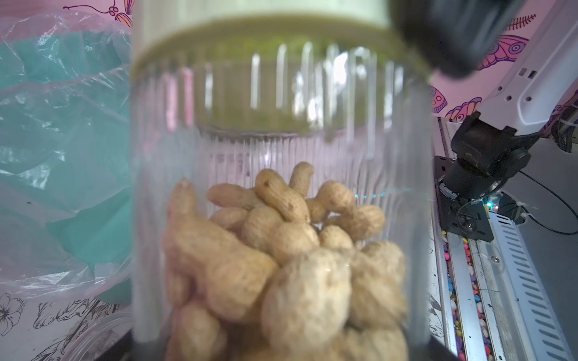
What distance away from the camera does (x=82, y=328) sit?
265 mm

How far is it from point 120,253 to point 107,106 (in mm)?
141

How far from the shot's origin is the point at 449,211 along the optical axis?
371 millimetres

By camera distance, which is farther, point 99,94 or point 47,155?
point 99,94

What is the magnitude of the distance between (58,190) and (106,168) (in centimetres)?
2.8

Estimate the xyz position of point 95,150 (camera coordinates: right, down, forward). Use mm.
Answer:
(-123, -16, 136)

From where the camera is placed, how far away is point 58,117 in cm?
12.2

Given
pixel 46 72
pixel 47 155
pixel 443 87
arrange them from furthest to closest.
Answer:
1. pixel 443 87
2. pixel 46 72
3. pixel 47 155

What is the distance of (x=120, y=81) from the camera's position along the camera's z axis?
152 mm

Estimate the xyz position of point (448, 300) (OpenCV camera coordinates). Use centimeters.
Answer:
(23.6, 16.1, 28.1)

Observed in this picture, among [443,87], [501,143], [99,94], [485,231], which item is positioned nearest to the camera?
[99,94]

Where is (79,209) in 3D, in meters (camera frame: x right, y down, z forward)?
(-0.125, 0.019, 0.127)

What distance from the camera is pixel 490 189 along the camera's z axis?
35.2 cm

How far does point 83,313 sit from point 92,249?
0.568ft

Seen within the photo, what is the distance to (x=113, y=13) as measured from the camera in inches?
19.00

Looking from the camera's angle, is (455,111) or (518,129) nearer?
(518,129)

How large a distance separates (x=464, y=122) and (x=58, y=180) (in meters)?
0.493

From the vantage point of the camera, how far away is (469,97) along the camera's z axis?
569 mm

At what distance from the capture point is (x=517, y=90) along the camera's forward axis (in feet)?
0.868

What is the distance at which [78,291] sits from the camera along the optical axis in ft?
0.612

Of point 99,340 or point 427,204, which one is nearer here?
point 99,340

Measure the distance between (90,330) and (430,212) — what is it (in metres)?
0.554

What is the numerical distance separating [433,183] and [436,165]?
0.051 meters
